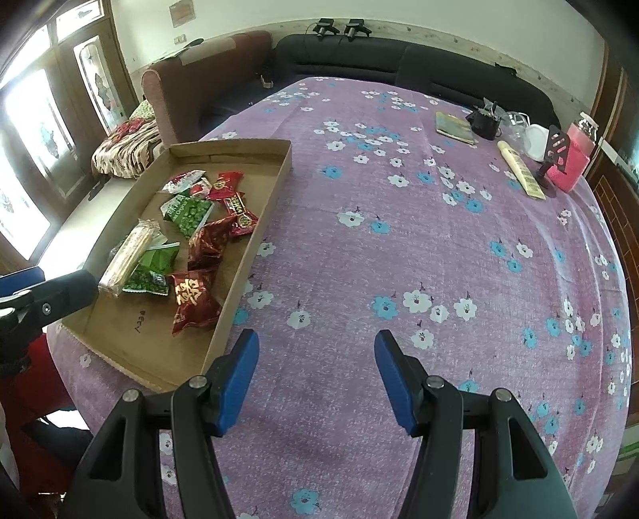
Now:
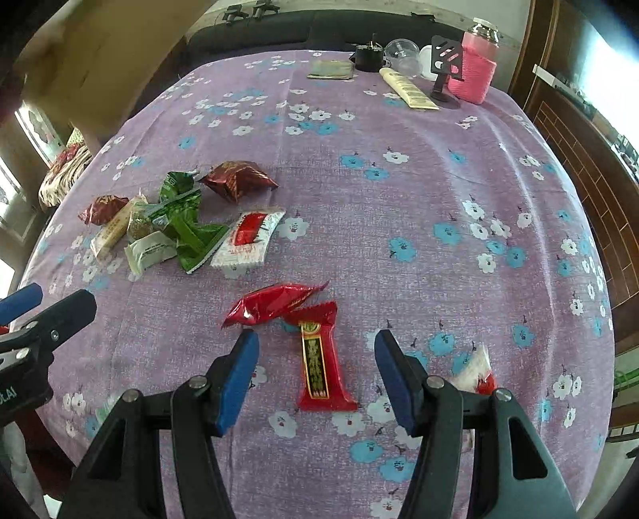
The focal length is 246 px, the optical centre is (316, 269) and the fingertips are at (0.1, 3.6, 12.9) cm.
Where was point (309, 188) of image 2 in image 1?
[472, 270]
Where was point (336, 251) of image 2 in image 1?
[494, 335]
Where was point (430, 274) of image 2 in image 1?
[543, 359]
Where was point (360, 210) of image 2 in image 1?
[508, 300]
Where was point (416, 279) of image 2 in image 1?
[535, 362]
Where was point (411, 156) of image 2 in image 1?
[534, 251]
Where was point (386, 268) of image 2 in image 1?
[521, 352]
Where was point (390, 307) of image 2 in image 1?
[521, 382]
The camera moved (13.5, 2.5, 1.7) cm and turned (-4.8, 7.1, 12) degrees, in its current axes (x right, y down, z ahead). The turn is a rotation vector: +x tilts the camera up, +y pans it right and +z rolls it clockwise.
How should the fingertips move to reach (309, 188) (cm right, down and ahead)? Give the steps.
Match in image 1: (472, 270)
Lens distortion: too large to triangulate
Depth by eye: about 21.5 cm
Right of the camera: about -0.6 cm
Down from the camera: about -7.4 cm
Offset = (right, down, depth) - fingertips = (-0.6, -7.4, 21.5) - (0.1, 3.6, 12.9) = (-0.7, -11.0, 8.6) cm
Between the fingers? no
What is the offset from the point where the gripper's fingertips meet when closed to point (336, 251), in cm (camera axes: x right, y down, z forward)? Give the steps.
Match in image 1: (494, 335)
Lens distortion: too large to triangulate
Depth by eye: about 18.4 cm
Right of the camera = (x - centre x) * depth / focal length = (336 - 316) * 18.4 / 246 = 1.5 cm
Down from the camera = (y - centre y) * depth / focal length = (251 - 269) * 18.4 / 246 = -1.3 cm
Offset = (right, down, depth) - fingertips = (1.5, -1.3, 18.4) - (0.1, 3.6, 12.9) = (1.4, -4.9, 5.5) cm
Between the fingers? no
